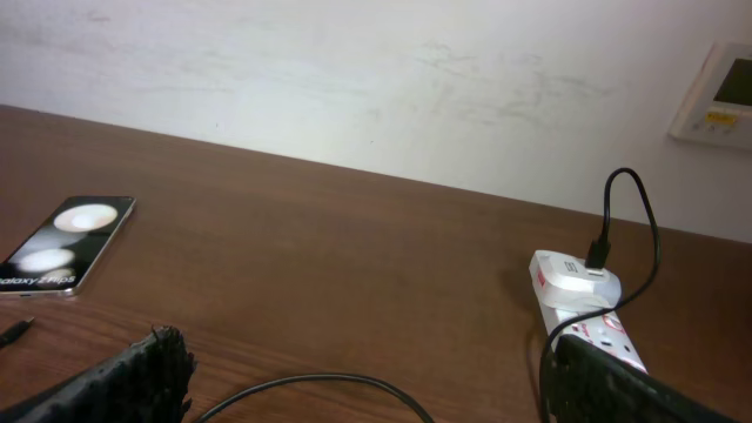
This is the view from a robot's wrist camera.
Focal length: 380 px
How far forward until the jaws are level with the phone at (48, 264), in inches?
Roughly 8.4 in.
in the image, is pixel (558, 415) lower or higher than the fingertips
Pixel (558, 415) is lower in the image.
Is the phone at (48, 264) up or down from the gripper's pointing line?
It's down in the gripper's frame.
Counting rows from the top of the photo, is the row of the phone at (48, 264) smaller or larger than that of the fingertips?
The row number is smaller for the phone at (48, 264).
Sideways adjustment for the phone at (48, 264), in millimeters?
Just about 292 mm left.
